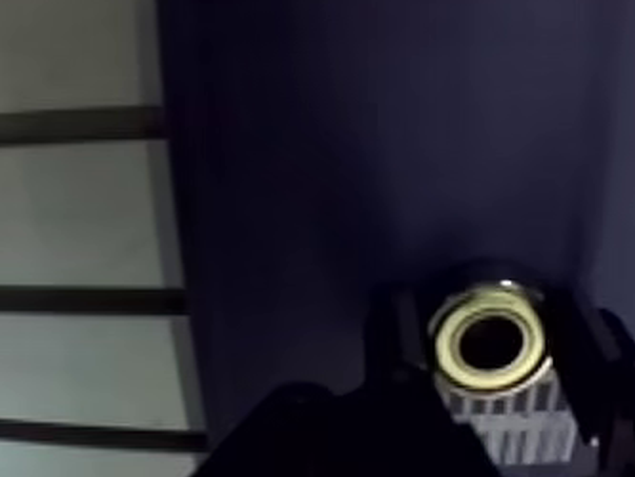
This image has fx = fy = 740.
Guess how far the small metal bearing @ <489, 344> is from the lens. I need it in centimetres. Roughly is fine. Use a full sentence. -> Along the camera's viewing axis, the small metal bearing @ <489, 344> is 18 centimetres out.
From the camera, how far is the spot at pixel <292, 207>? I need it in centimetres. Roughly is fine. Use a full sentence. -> The range from the camera to the spot at pixel <292, 207> is 17 centimetres.
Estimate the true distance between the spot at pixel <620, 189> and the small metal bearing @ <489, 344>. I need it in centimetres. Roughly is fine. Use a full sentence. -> The estimated distance from the small metal bearing @ <489, 344> to the spot at pixel <620, 189> is 5 centimetres.
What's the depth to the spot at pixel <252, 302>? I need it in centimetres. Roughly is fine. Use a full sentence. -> In camera coordinates, the spot at pixel <252, 302> has a depth of 18 centimetres.
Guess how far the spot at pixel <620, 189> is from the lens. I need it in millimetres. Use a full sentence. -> In this image, the depth of the spot at pixel <620, 189> is roughly 166 millimetres.
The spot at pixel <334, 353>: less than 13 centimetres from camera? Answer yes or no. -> no
